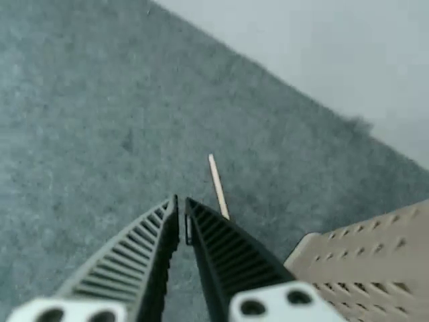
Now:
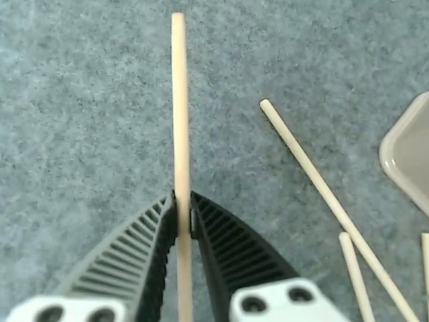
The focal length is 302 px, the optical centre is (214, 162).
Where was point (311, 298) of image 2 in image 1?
on the gripper
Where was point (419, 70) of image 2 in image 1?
[307, 217]
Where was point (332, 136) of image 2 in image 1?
hidden
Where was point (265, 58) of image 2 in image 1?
hidden
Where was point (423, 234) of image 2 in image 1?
out of view
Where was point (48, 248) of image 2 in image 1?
out of view
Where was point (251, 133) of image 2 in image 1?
[190, 264]
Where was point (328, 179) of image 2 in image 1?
hidden
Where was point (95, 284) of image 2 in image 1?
on the gripper
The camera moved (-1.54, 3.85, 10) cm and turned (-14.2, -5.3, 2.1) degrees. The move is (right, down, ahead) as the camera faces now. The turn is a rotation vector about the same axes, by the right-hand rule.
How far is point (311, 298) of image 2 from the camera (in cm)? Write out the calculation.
Match in image 1: it moves with the camera, so can't triangulate
Depth: about 7.5 cm
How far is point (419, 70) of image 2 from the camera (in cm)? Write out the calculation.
Match in image 1: (307, 217)
Lens distortion: small
Without the rotation = (307, 217) rotated by (14.2, 5.3, -2.1) degrees = (338, 138)
Parallax in x = 338 - 419 = -81 px
Pixels from centre = 338 - 214 = 124 px
Depth = (focal length * move right - pixels from centre * move ahead) / parallax = (302 * (-1.54) - 124 * 10) / (-81) = (-465.08 - 1240) / (-81) = -1705.08 / (-81) = 21.1 cm
